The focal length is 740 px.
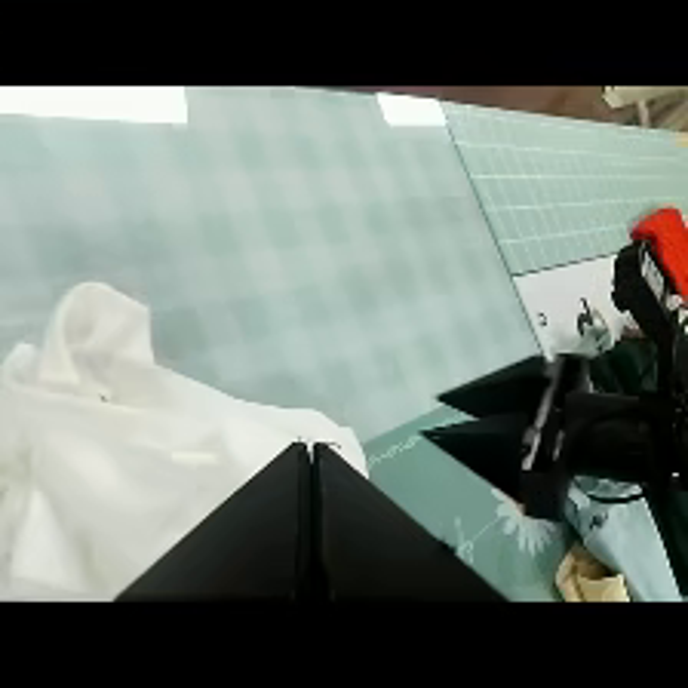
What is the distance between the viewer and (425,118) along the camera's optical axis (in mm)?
980

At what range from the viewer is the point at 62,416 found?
1.522ft

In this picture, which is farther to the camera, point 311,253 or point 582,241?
point 582,241

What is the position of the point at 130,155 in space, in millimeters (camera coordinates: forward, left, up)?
(604, 155, 165)

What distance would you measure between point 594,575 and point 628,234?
794 millimetres

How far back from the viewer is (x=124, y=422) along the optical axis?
0.476 meters

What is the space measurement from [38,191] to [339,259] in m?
0.310

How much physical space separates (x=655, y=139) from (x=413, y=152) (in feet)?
3.732

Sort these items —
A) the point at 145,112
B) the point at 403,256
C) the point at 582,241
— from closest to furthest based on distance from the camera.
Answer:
1. the point at 145,112
2. the point at 403,256
3. the point at 582,241

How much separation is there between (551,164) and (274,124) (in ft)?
2.178

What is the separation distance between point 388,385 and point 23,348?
36.6 centimetres

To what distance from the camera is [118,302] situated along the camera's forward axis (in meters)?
0.519

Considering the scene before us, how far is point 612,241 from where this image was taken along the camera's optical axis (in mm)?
1335

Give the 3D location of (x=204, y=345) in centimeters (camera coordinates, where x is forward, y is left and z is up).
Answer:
(59.1, 9.3, 0.8)

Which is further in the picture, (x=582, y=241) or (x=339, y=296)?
(x=582, y=241)

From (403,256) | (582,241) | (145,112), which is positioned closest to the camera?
(145,112)

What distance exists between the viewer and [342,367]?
69.5 cm

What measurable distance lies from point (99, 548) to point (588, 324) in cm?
89.1

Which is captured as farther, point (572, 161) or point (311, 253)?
point (572, 161)

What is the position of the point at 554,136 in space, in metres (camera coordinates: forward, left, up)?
(1.304, -0.414, 0.388)

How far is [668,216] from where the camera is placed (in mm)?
1524

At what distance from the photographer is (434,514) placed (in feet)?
2.356

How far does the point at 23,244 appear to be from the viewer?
0.511 meters
